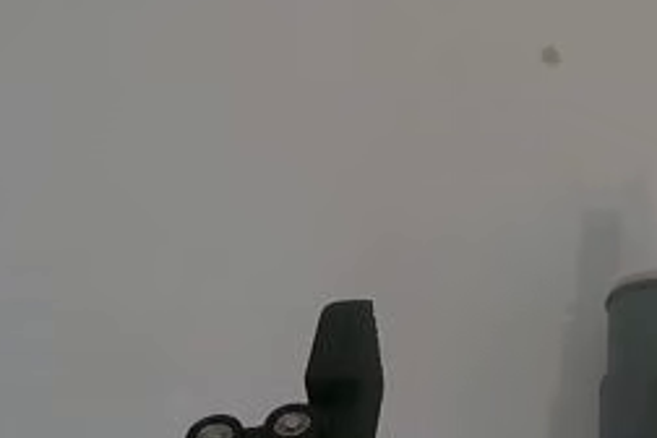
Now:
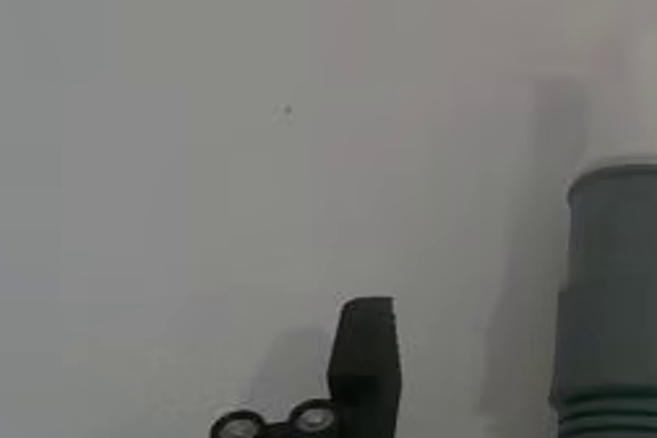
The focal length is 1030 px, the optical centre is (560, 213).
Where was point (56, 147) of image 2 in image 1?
[194, 293]
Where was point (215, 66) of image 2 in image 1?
[316, 220]
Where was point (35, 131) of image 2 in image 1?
[177, 281]
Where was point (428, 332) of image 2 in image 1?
[494, 428]
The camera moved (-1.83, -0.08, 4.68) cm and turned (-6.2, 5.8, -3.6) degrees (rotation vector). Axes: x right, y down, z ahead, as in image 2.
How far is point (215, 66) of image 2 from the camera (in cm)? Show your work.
In image 1: (316, 220)
Lens distortion: small
Without the rotation = (316, 220) rotated by (6.2, -5.8, 3.6) degrees = (205, 87)
Parallax in y = 87 - 66 = 21 px
Pixels from centre = 87 - 213 = -126 px
Depth = (focal length * move down - pixels from centre * move ahead) / parallax = (1030 * (-0.08) - (-126) * 4.68) / 21 = (-82.4 - (-589.68)) / 21 = 507.28 / 21 = 24.2 cm
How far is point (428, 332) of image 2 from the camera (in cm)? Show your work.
In image 1: (494, 428)
Lens distortion: small
Without the rotation = (494, 428) rotated by (6.2, -5.8, 3.6) degrees = (380, 308)
Parallax in x = 380 - 428 = -48 px
Pixels from centre = 380 - 560 = -180 px
Depth = (focal length * move right - pixels from centre * move ahead) / parallax = (1030 * (-1.83) - (-180) * 4.68) / (-48) = (-1884.9 - (-842.4)) / (-48) = -1042.5 / (-48) = 21.7 cm
